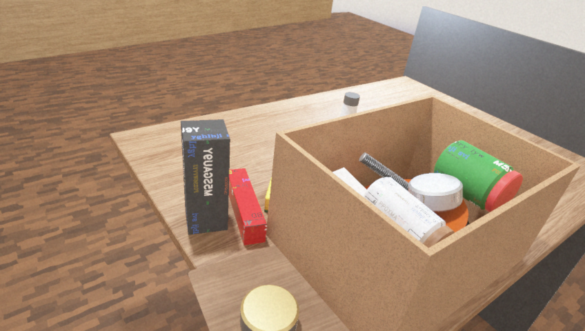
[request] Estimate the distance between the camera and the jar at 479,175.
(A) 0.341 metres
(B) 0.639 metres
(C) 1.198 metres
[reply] B
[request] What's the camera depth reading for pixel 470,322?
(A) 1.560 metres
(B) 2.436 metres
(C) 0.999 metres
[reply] A
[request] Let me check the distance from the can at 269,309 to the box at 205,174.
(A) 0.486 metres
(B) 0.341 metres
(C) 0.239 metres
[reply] C
